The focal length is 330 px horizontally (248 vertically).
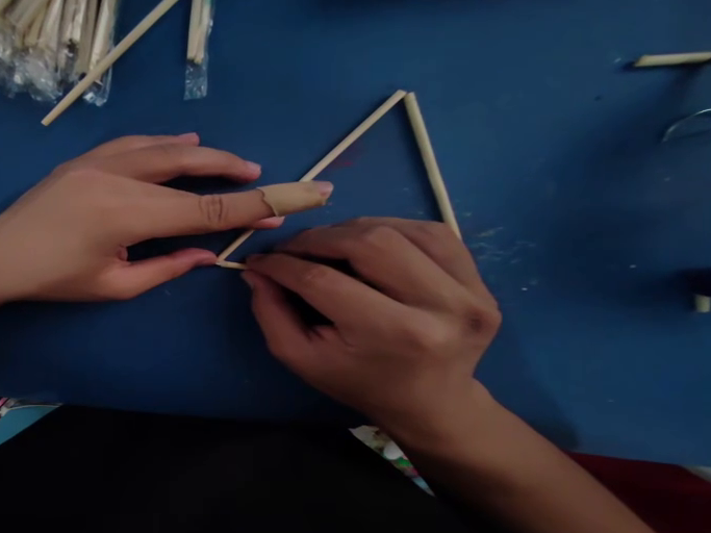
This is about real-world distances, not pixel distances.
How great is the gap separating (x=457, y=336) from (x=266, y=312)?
75 millimetres

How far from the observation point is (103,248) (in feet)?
0.37

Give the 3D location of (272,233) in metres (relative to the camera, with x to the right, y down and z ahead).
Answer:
(-0.039, -0.026, 0.203)

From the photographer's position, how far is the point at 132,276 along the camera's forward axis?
0.465ft

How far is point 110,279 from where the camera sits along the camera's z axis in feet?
0.43

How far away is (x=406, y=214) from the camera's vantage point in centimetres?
23.4

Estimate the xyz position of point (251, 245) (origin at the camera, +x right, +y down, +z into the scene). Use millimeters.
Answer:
(-50, -17, 200)

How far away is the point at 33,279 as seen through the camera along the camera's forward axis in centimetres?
10.6

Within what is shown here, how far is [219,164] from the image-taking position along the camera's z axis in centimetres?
16.3

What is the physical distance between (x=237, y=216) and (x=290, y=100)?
10.0 cm

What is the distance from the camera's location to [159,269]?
0.16m

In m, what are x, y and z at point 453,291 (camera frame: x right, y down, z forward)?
(0.033, 0.014, 0.173)

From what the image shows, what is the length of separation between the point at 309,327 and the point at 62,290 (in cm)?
12.8

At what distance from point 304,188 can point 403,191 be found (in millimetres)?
92

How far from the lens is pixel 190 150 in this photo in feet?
0.49

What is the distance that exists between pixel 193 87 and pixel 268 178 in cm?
7.2

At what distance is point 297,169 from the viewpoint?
0.656 feet
